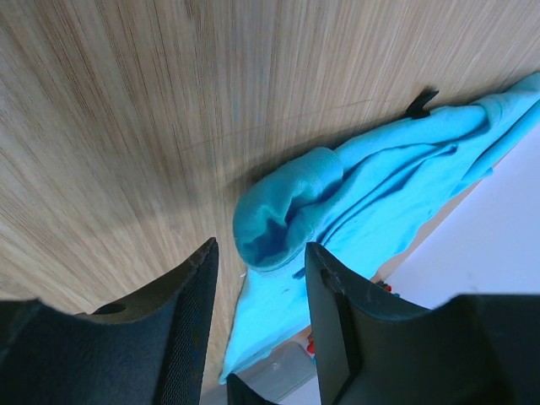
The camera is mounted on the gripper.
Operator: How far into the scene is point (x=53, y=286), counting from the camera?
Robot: 14.5 centimeters.
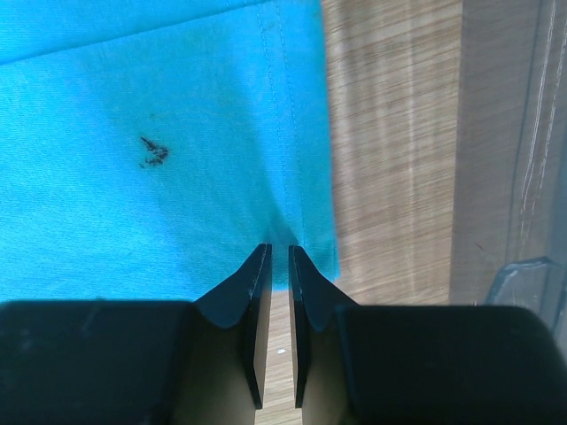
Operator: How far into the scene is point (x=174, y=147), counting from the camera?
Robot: 13.2 centimeters.
